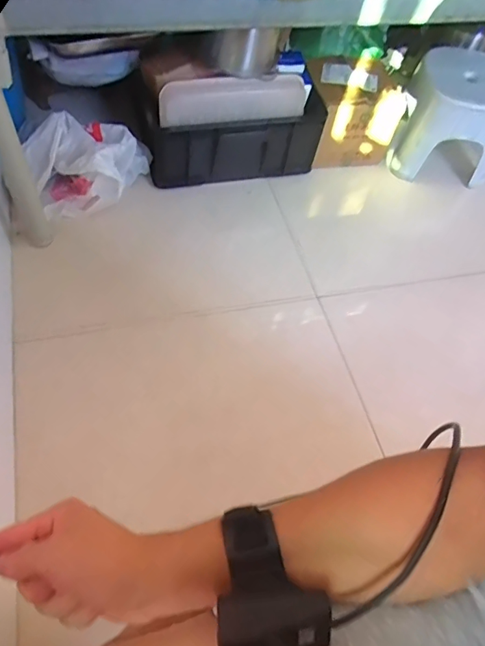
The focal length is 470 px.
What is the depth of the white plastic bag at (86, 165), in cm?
97.6
